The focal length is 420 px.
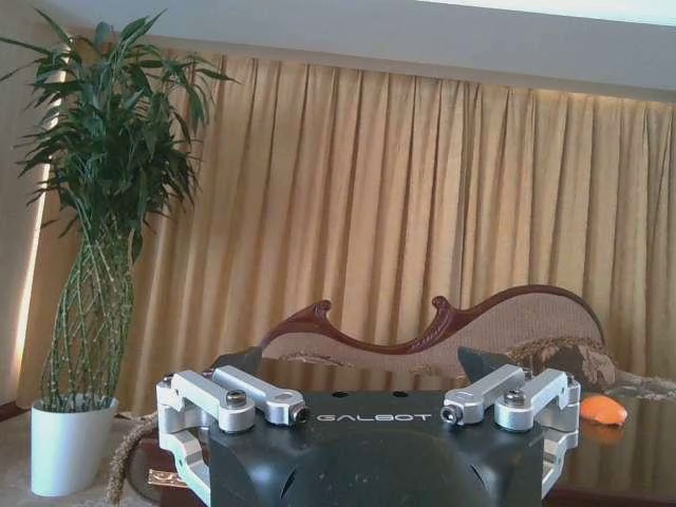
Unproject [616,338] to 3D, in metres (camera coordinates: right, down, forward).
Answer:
(1.721, 0.496, 2.561)

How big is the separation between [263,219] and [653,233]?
2451mm

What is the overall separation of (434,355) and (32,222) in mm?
2441

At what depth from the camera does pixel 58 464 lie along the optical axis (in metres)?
1.696

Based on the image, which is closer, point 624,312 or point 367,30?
point 367,30

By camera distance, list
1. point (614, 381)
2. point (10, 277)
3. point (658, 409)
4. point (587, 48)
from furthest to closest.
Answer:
point (10, 277) > point (587, 48) > point (614, 381) > point (658, 409)

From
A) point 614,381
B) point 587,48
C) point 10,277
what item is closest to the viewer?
point 614,381

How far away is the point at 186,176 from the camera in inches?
81.03

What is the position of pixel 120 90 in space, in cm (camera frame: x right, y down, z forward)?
(-105.0, -81.1, 198.3)

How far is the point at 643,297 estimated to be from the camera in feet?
8.213

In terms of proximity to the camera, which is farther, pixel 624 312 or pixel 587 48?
pixel 624 312

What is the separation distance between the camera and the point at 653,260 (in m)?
2.592

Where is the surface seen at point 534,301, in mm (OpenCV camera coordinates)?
(938, 205, 1985)

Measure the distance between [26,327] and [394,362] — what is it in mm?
2200

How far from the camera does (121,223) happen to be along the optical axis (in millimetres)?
1869

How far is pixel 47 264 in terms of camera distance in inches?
98.09

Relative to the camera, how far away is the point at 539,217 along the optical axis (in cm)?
260.7

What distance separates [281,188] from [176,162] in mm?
753

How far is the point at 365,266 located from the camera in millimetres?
2536

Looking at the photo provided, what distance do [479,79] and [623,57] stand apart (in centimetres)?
77.3

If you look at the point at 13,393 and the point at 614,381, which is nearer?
the point at 614,381

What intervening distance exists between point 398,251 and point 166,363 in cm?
156.2

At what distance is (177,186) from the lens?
2172mm
